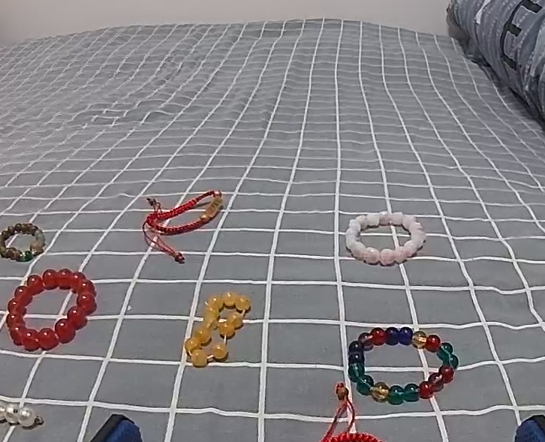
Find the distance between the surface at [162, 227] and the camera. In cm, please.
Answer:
That's 38.5 cm.
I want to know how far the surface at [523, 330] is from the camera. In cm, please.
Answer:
Depth: 27.9 cm.
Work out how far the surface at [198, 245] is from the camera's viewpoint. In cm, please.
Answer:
Estimated at 37.3 cm.
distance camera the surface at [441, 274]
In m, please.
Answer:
It's roughly 0.333 m from the lens.
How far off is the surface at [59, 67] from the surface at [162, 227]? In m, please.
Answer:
Roughly 0.871 m in a straight line.
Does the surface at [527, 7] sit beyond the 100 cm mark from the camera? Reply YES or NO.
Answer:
NO
